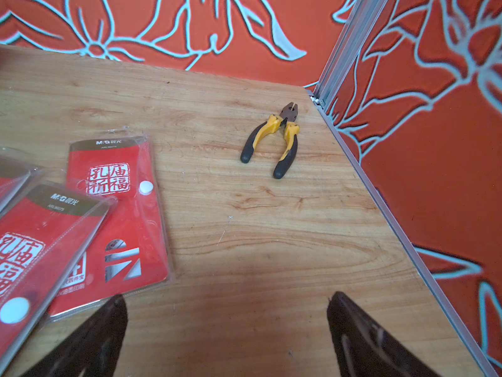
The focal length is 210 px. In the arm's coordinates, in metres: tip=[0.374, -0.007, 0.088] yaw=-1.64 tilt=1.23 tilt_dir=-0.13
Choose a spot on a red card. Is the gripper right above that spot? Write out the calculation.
Red card: pixel (123, 263)
Where the gripper would land: (211, 337)
Error right in the picture ≈ -0.071 m
Error up in the picture ≈ 0.040 m
Picture right, in the arm's axes = (cos(yaw), sin(yaw)) = (cos(-1.64), sin(-1.64)) = (-0.069, -0.998)
Picture up, in the arm's axes = (-sin(yaw), cos(yaw)) = (0.998, -0.069)
Move = error right × picture right + error up × picture up = -0.071 × (-0.069, -0.998) + 0.040 × (0.998, -0.069) = (0.045, 0.068) m
Target = tip + move = (0.374, -0.007) + (0.045, 0.068) = (0.419, 0.061) m
Length of the move = √(0.045² + 0.068²) = 0.082 m
Lined up (within 0.02 m)? 0.082 ≥ 0.02, so no
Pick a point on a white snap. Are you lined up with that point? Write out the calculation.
White snap: pixel (14, 309)
Where the gripper would land: (211, 337)
Error right in the picture ≈ -0.123 m
Error up in the picture ≈ 0.006 m
Picture right, in the arm's axes = (cos(yaw), sin(yaw)) = (cos(-1.64), sin(-1.64)) = (-0.069, -0.998)
Picture up, in the arm's axes = (-sin(yaw), cos(yaw)) = (0.998, -0.069)
Move = error right × picture right + error up × picture up = -0.123 × (-0.069, -0.998) + 0.006 × (0.998, -0.069) = (0.014, 0.122) m
Target = tip + move = (0.374, -0.007) + (0.014, 0.122) = (0.388, 0.115) m
Length of the move = √(0.014² + 0.122²) = 0.123 m
Lined up (within 0.02 m)? 0.123 ≥ 0.02, so no
